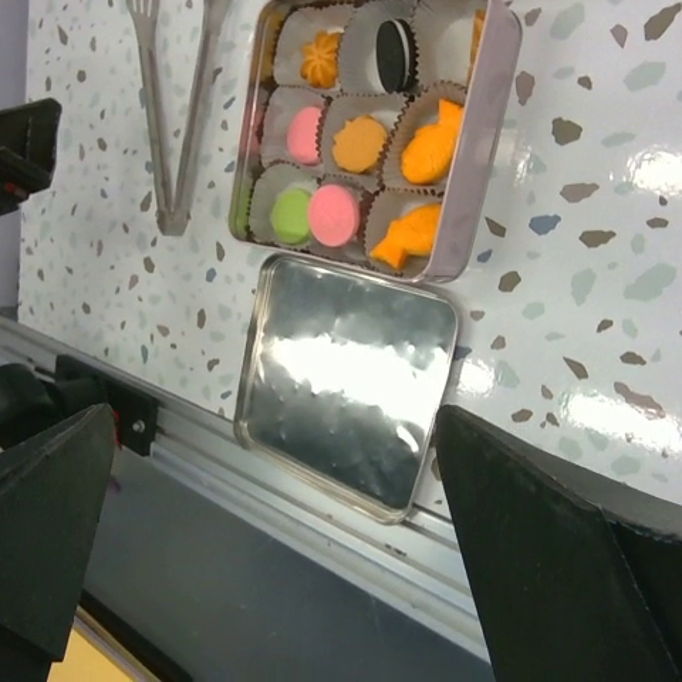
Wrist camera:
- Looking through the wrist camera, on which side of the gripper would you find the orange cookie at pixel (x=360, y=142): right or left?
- right
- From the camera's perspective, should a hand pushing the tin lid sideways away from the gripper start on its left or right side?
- left
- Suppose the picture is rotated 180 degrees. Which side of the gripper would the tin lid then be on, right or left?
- left
